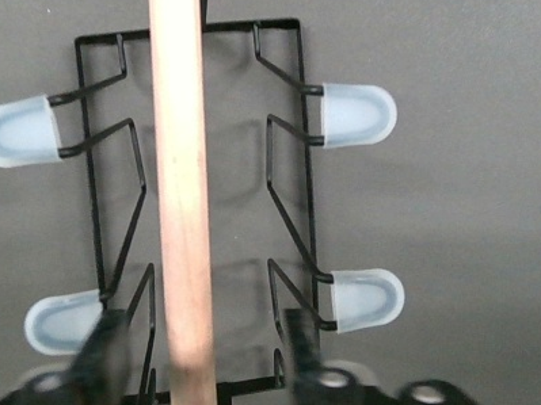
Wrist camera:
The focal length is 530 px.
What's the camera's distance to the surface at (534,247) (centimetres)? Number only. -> 36.4
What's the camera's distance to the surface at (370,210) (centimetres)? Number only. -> 34.5
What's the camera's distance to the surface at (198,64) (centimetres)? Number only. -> 14.2
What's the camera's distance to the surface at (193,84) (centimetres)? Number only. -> 14.1
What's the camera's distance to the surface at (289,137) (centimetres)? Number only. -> 33.0
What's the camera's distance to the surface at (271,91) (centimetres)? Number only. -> 32.3
